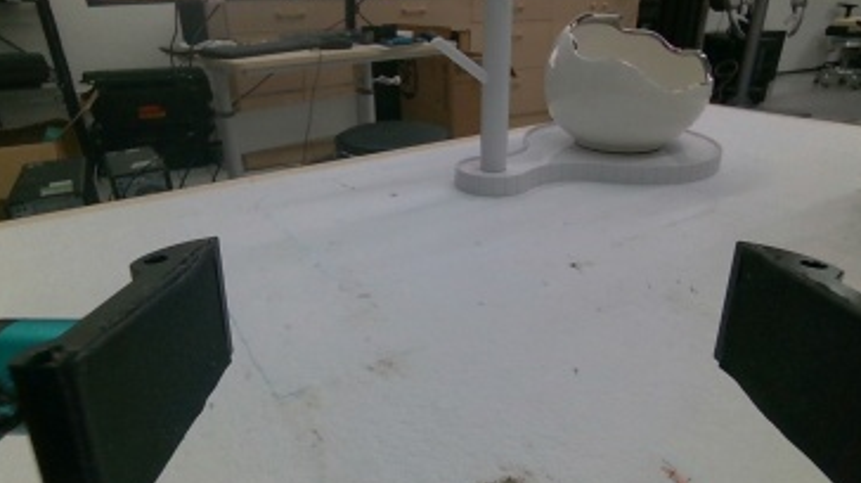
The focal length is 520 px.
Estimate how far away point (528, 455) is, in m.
0.17
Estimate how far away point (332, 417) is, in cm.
18.4
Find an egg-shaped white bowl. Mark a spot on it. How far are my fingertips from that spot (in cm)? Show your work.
Where the fingertips would meet: at (465, 266), depth ≈ 11.4 cm
Egg-shaped white bowl: at (628, 84), depth ≈ 38.5 cm
Ahead = object depth − fingertip depth = 38.5 − 11.4 = 27.1 cm
Right of the fingertips ≈ 14.6 cm
Down from the fingertips ≈ -11.9 cm
Straight-line distance = √(ahead² + right² + down²) = √(27.1² + 14.6² + (-11.9)²) = 33.0 cm
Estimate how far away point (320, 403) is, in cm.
19.1
